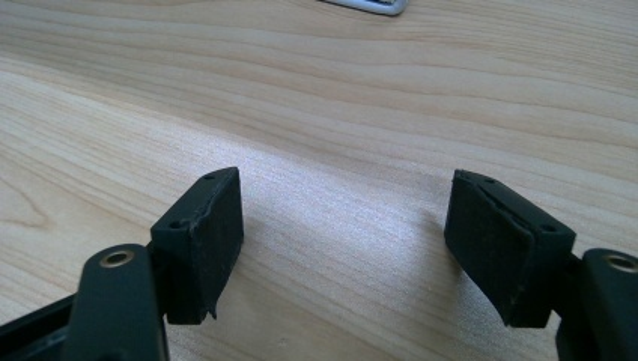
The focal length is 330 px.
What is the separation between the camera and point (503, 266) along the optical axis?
6.9 cm

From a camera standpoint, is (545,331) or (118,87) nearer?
(545,331)

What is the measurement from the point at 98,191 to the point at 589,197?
0.565 feet

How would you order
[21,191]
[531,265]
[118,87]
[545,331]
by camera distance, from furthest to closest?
[118,87] > [21,191] > [545,331] > [531,265]

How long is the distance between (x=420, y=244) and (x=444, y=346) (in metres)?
0.030

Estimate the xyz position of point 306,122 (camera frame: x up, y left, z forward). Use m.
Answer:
(0.023, 0.005, 0.128)

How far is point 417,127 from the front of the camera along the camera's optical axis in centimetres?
12.8

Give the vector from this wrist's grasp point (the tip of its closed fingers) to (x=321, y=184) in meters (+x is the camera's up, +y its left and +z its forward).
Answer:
(0.005, 0.008, 0.003)

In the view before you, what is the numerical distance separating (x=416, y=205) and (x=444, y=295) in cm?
3.0

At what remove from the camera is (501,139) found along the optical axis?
126 millimetres

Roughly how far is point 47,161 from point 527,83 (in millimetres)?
194

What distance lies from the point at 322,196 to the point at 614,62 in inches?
5.83

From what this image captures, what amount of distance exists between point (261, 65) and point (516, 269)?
12.2cm

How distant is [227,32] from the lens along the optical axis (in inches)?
6.01

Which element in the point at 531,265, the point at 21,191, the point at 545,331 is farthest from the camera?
the point at 21,191

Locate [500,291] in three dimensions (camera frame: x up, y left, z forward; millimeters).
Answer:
(-24, -39, 71)

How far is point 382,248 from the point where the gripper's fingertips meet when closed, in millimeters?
21

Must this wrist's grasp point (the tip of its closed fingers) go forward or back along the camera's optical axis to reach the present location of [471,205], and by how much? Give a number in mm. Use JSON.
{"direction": "back", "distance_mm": 32}

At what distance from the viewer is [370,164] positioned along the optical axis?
4.71 inches

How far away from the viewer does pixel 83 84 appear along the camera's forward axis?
5.38 inches

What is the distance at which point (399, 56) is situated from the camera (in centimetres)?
14.6

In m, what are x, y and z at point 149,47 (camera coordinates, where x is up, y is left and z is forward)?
(0.060, 0.077, 0.147)

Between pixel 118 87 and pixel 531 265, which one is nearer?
pixel 531 265

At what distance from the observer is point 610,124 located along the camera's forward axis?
130 millimetres

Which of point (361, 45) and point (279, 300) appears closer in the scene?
point (279, 300)

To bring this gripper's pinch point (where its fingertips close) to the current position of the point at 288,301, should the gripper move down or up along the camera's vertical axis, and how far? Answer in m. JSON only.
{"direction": "down", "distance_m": 0.029}

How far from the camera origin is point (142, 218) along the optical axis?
0.357 ft
